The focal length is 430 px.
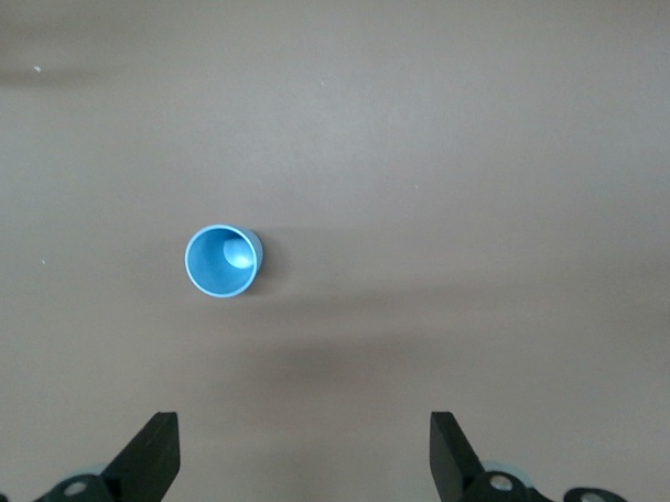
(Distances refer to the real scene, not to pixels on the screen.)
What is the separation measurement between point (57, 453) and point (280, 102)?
58.9 centimetres

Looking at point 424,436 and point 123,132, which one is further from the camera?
point 424,436

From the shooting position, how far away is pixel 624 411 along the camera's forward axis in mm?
599

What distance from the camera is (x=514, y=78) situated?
1.764 ft

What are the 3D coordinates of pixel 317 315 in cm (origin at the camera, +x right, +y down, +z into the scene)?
(-2.3, 8.8, 57.9)

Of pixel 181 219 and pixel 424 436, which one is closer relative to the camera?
pixel 181 219

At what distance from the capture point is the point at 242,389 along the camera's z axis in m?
0.59

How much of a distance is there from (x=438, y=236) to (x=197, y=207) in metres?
0.32

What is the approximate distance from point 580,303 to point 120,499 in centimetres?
60.8

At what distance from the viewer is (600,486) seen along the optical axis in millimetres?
614

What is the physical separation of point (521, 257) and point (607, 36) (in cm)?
28.9

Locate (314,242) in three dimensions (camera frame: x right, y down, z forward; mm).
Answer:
(-27, -11, 566)

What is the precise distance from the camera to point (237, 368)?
59.0 cm

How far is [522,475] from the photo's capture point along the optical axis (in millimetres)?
603

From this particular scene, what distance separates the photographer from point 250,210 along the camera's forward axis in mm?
560

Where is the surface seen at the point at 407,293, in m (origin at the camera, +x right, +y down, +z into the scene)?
(0.097, 0.057, 0.575)

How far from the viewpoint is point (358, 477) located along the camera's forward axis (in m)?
0.61

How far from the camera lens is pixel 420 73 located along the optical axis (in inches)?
21.14

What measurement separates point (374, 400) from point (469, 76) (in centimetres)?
44.7

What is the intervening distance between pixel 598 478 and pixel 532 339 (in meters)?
0.24
